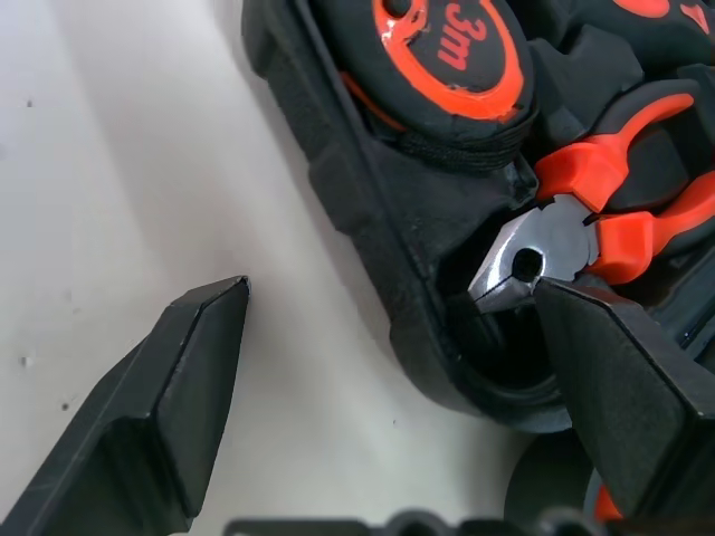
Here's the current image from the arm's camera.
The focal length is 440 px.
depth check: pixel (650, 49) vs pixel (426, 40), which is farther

Looks like pixel (650, 49).

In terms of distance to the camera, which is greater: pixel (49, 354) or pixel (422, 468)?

That's pixel (422, 468).

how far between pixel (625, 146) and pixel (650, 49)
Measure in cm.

Approximately 5.0 centimetres.

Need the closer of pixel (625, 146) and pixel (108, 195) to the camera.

Pixel (108, 195) is closer.

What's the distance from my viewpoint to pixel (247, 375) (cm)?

Roughly 9.8 centimetres.

